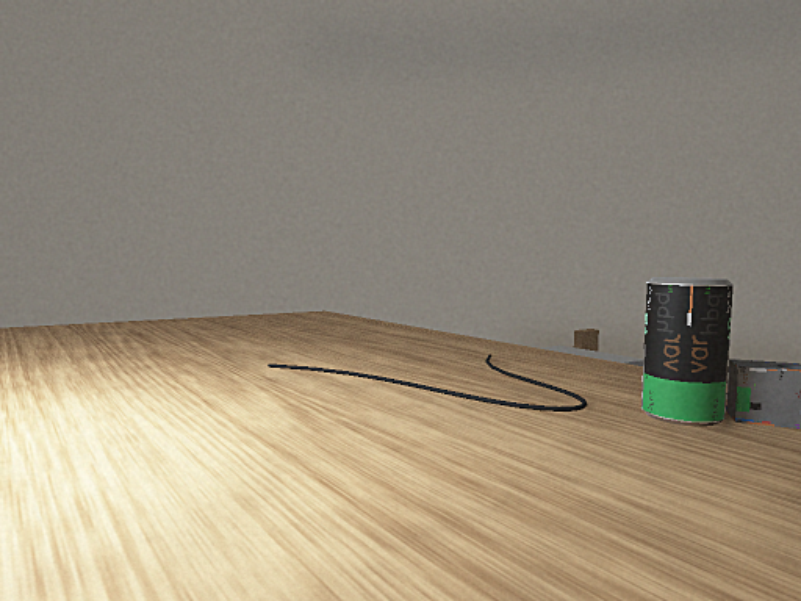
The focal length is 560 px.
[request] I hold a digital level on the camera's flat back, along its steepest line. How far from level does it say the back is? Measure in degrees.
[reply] 86 degrees
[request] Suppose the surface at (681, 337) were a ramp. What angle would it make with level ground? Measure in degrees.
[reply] 90 degrees
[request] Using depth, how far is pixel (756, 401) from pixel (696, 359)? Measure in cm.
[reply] 7 centimetres
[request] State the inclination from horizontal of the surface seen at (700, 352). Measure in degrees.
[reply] 90 degrees
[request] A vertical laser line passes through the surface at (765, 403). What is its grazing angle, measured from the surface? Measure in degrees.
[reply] 0 degrees
